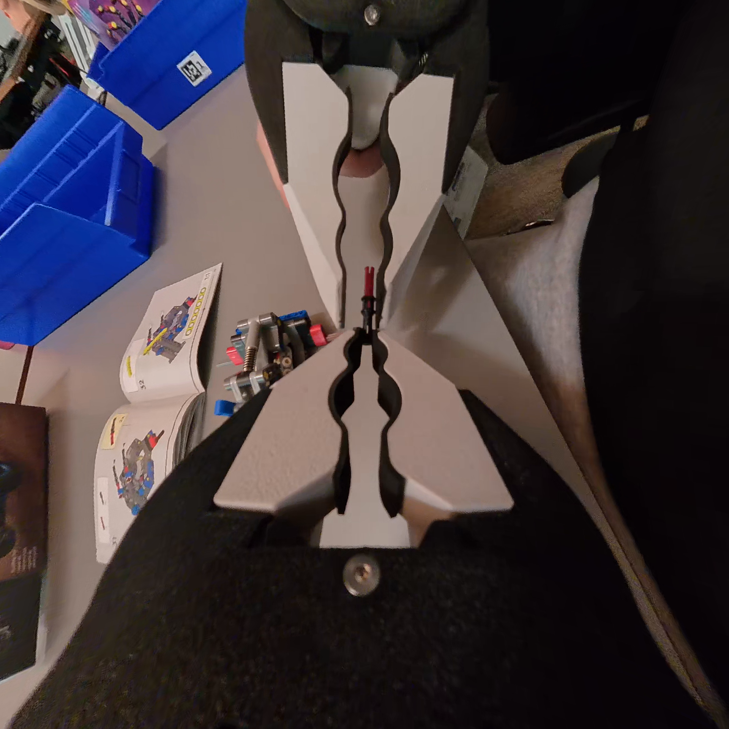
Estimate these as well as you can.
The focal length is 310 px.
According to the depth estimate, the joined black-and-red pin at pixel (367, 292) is 14.9 cm from the camera.
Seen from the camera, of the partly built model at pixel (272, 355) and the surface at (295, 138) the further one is the partly built model at pixel (272, 355).
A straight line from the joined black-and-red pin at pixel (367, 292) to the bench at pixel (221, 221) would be 26.6 cm long.
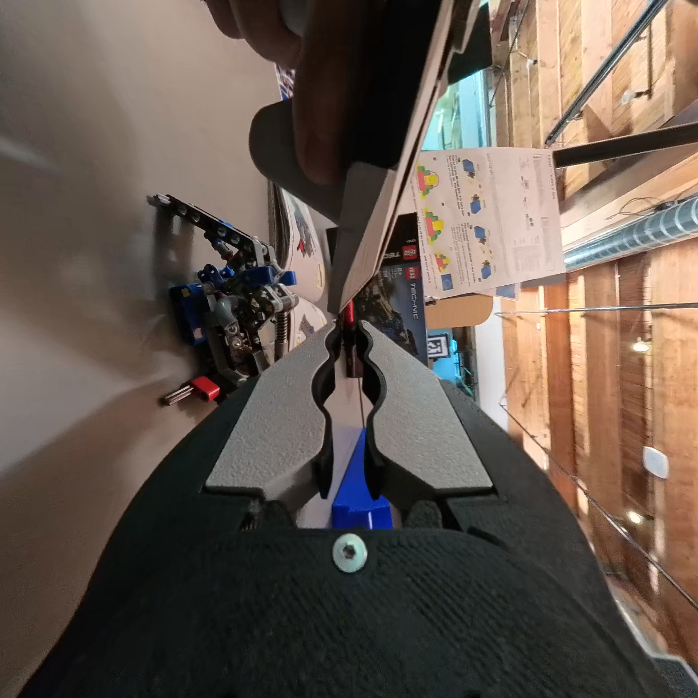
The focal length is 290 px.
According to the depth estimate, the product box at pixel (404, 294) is 46.2 cm from the camera.
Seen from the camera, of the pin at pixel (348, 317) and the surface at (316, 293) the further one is the surface at (316, 293).
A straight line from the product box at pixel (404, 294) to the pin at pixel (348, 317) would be 34.2 cm long.
